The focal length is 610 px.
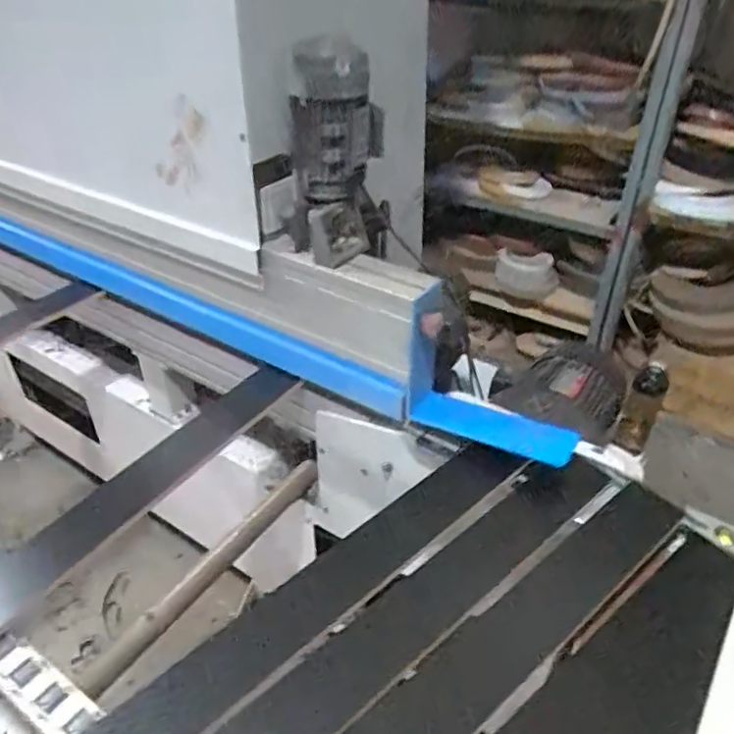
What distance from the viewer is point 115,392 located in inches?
60.50

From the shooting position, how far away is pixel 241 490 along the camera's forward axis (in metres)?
1.760

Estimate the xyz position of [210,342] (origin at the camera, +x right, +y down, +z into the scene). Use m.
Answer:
(-0.315, -0.048, 1.234)

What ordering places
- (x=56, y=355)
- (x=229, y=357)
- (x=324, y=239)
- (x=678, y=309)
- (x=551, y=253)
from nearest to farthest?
(x=324, y=239)
(x=229, y=357)
(x=56, y=355)
(x=678, y=309)
(x=551, y=253)

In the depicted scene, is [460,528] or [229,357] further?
[229,357]

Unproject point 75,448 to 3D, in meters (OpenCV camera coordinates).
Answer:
(-0.927, 0.260, 1.946)

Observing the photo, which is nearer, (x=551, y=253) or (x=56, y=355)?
(x=56, y=355)

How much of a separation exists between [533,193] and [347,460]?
1.595 metres

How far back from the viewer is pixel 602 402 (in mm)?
1205

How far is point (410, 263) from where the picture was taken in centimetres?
123.8

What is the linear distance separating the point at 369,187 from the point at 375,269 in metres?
0.320

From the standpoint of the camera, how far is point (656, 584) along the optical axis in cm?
81.0

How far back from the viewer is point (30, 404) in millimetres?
2019

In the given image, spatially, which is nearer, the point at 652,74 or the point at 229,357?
the point at 229,357

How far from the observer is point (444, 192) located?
7.941ft

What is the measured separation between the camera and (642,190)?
1907mm

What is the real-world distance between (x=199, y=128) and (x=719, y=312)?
6.142 ft

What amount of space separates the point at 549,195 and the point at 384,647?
2001 mm

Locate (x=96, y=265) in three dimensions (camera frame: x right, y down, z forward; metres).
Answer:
(-0.572, -0.215, 1.296)

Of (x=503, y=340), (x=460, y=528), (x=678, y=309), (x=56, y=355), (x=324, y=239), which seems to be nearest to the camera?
(x=460, y=528)

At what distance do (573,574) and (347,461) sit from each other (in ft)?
1.521

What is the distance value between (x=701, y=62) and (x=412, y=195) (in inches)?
46.46

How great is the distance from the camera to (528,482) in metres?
0.903
